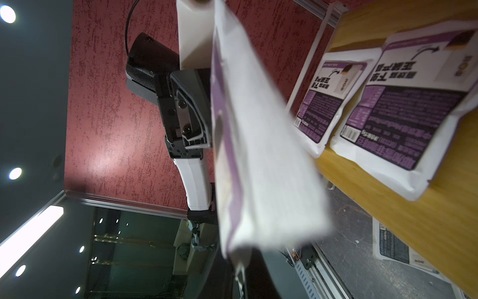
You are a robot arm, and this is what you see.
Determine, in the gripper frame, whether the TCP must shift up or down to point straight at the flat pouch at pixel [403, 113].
up

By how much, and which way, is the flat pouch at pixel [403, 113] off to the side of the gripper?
13.1cm right

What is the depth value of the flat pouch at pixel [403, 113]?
13.1cm

